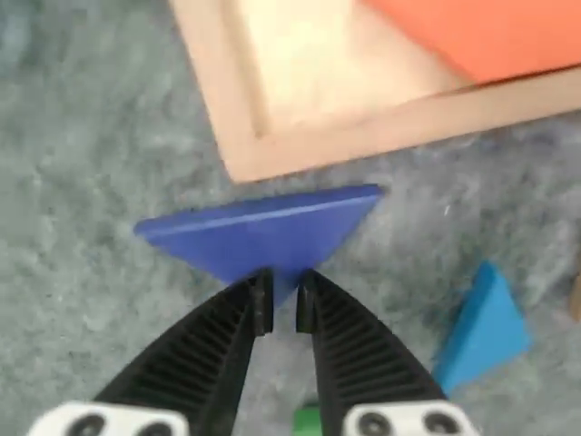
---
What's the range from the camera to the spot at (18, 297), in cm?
12.7 cm
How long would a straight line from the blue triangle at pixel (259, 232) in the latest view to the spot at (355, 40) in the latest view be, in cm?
5.5 cm
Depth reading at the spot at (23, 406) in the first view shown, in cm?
14.6 cm
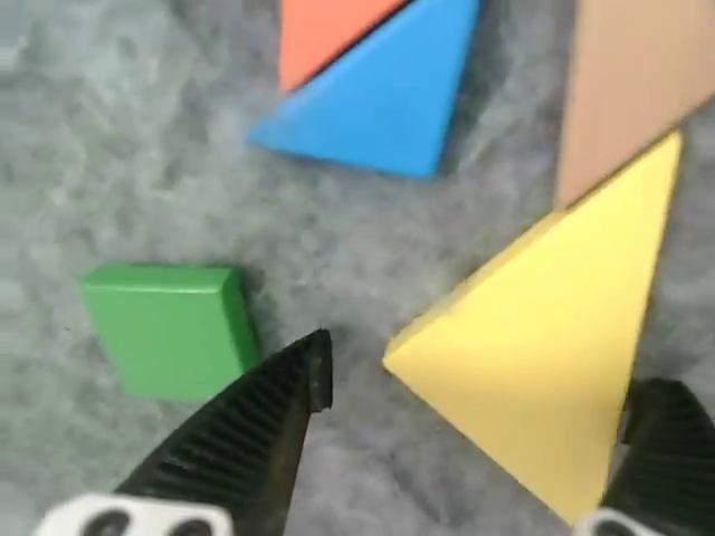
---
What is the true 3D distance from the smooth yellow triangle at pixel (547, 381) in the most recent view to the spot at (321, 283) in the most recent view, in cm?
5.3 cm
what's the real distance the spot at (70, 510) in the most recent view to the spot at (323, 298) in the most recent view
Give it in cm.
6.1 cm
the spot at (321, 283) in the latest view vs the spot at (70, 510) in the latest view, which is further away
The spot at (321, 283) in the latest view
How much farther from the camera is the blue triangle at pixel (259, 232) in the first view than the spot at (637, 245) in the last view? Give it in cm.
2.5 cm
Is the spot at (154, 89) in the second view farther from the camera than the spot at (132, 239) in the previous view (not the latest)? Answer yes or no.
No
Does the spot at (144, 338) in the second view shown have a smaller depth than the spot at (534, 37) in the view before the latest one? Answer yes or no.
No
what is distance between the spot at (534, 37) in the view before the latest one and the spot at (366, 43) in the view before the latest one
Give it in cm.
3.8 cm
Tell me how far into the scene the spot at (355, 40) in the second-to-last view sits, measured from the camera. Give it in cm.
9.9 cm
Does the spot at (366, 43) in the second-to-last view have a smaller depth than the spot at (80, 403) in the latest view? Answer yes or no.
Yes
